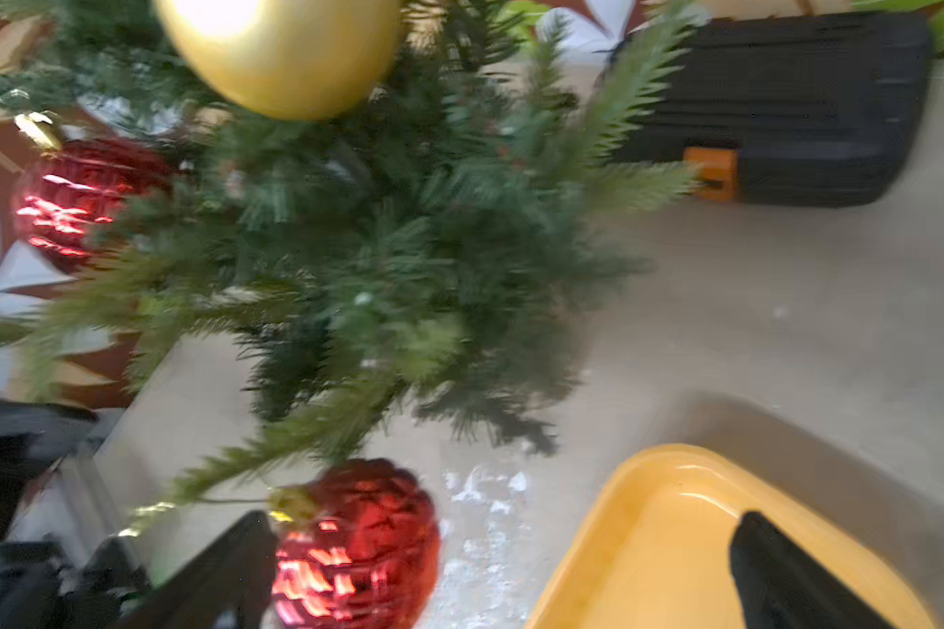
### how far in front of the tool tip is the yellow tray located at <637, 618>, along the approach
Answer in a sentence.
The gripper's remaining advance to be level with the yellow tray located at <637, 618> is 4.4 inches.

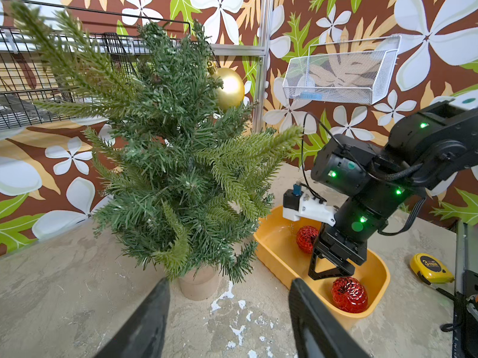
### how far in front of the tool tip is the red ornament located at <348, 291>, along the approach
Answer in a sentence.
The gripper's remaining advance to be level with the red ornament located at <348, 291> is 6.1 inches.

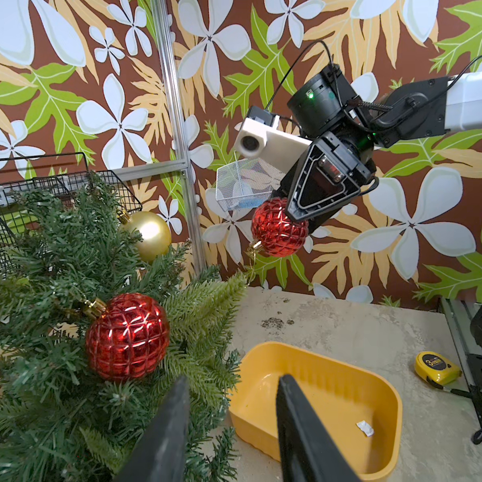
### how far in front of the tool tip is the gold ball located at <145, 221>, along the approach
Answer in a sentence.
The gripper's remaining advance to be level with the gold ball located at <145, 221> is 7.6 inches.

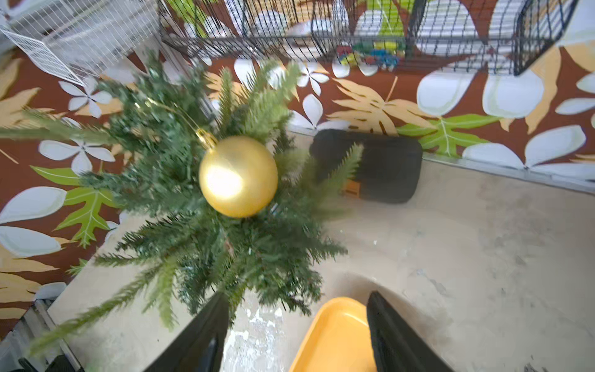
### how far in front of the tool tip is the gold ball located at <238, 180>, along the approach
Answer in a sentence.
The gripper's remaining advance to be level with the gold ball located at <238, 180> is 2.5 inches.

